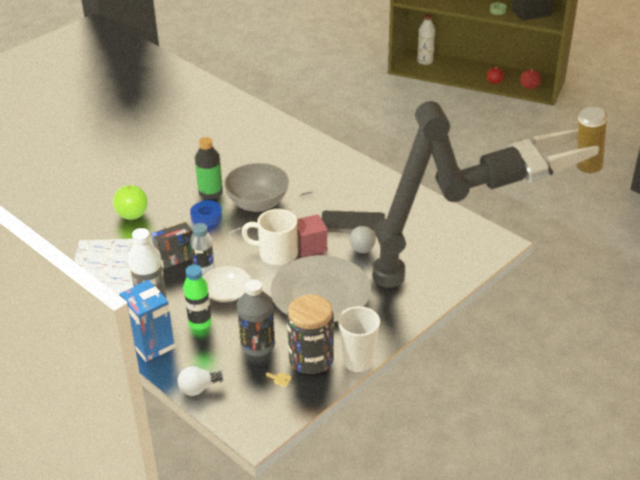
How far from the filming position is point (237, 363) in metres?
1.967

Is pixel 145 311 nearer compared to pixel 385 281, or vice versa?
pixel 145 311

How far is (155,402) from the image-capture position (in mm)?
2763

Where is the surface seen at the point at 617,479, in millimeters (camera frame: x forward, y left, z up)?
(2550, -735, -592)

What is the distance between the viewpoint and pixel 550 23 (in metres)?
3.725

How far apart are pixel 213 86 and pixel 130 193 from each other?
22.96 inches

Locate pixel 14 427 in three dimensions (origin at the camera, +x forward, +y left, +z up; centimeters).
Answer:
(192.5, 57.0, -35.0)

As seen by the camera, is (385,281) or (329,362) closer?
(329,362)

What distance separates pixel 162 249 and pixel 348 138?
5.494 ft

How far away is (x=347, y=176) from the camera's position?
2428mm

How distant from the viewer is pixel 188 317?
2032 mm

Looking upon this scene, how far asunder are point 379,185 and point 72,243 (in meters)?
0.707

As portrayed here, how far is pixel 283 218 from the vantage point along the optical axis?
220.4 cm

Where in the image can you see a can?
(592, 137)

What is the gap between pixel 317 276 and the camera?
2.151 meters

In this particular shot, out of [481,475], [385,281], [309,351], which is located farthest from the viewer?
[481,475]

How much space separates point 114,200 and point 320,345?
0.660m

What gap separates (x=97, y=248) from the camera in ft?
7.250

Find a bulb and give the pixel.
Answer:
(197,380)
